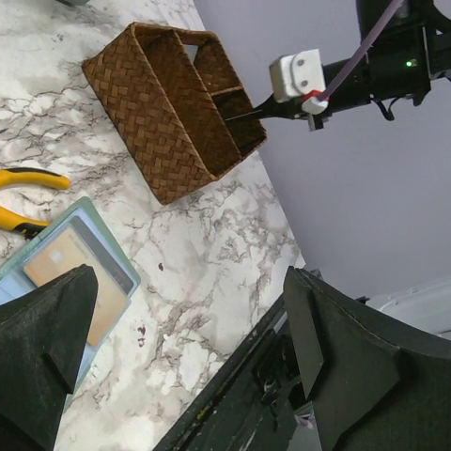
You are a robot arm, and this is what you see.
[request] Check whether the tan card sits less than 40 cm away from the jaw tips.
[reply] yes
